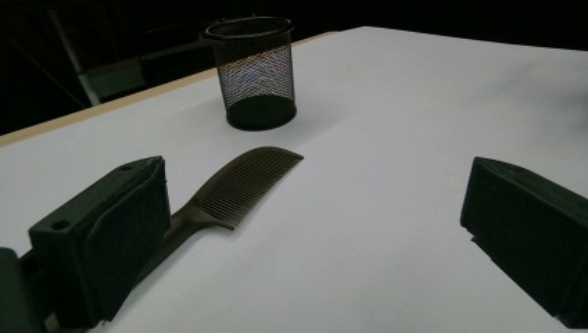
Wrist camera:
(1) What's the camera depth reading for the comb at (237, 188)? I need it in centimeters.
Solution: 24.3 centimetres
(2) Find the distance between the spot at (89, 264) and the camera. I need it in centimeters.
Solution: 6.1 centimetres
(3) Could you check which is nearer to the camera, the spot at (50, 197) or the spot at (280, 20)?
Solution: the spot at (50, 197)
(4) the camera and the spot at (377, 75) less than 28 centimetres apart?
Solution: no
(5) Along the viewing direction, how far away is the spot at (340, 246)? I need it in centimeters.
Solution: 19.8 centimetres
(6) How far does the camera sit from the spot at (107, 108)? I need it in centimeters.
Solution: 46.3 centimetres
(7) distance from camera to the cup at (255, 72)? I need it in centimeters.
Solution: 29.2 centimetres
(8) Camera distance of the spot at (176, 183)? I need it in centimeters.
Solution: 26.2 centimetres
